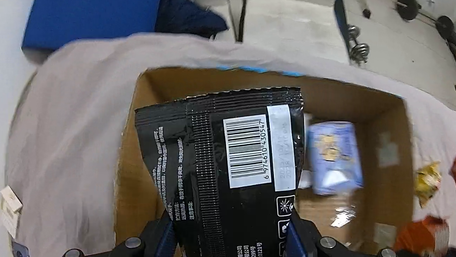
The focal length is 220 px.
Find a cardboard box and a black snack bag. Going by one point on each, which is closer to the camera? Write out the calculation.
Cardboard box: at (378, 115), depth ≈ 26.3 cm
Black snack bag: at (224, 156), depth ≈ 9.1 cm
Compare the depths: 9.1 < 26.3
Closer: black snack bag
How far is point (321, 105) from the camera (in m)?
0.26
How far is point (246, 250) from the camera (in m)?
0.09
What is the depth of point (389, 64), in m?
1.17
